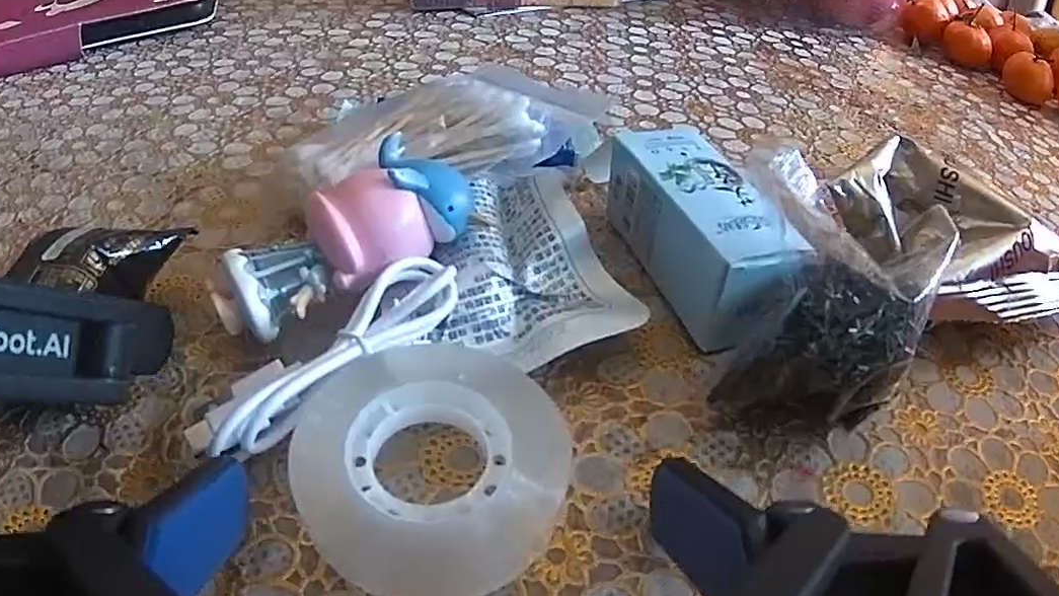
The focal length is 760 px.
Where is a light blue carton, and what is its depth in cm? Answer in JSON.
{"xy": [712, 242], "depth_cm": 18.5}
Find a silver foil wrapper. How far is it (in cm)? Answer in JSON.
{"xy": [1010, 270], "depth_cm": 18.4}
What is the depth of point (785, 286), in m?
0.188
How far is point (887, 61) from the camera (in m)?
0.393
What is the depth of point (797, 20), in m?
0.432
